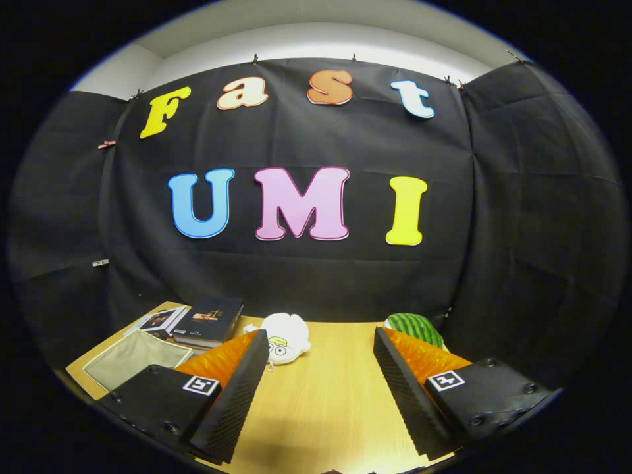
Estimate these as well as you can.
<question>From the camera's point of view, is the spot at 410,324 more than 100 centimetres away? Return JSON.</question>
<answer>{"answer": false}</answer>
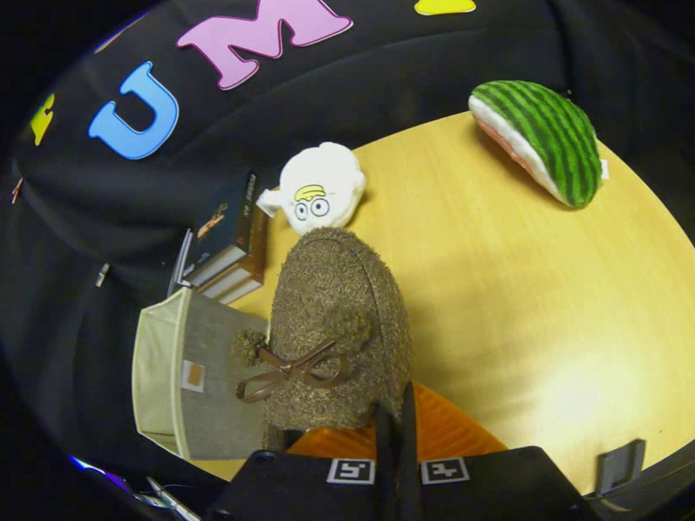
<question>From the camera's point of view, is the spot at 442,103 more than 100 centimetres away? Return JSON.</question>
<answer>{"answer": false}</answer>
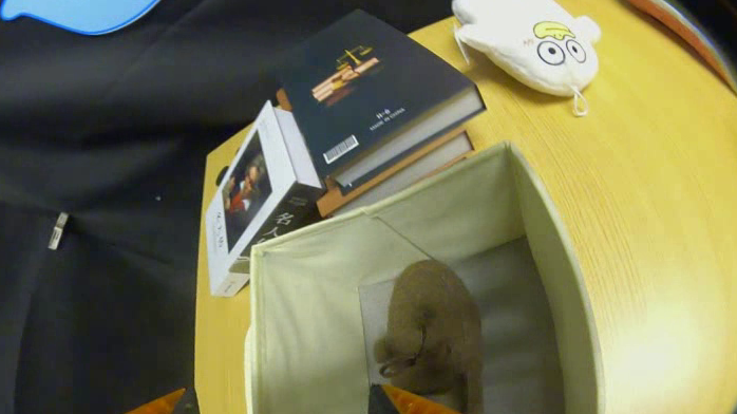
<question>From the camera's point of view, is the white boxed book at 254,211 more than 28 centimetres away? Return JSON.</question>
<answer>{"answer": true}</answer>
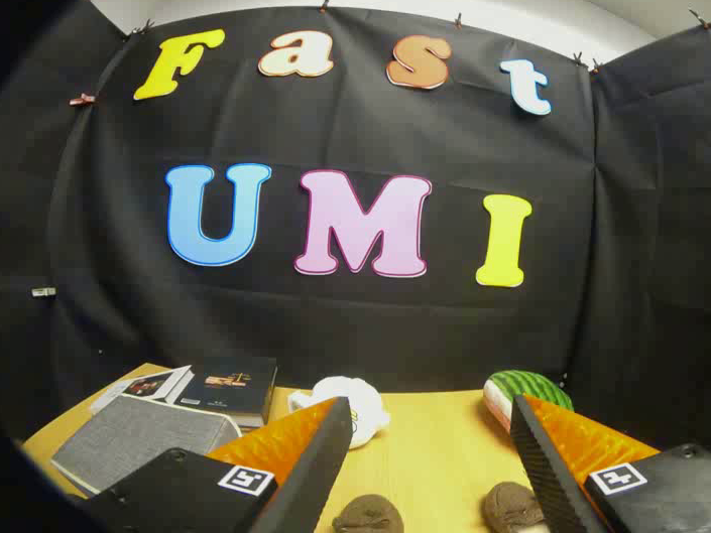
<question>From the camera's point of view, is the wooden table at 430,453 more than 120 centimetres away? Return JSON.</question>
<answer>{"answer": false}</answer>
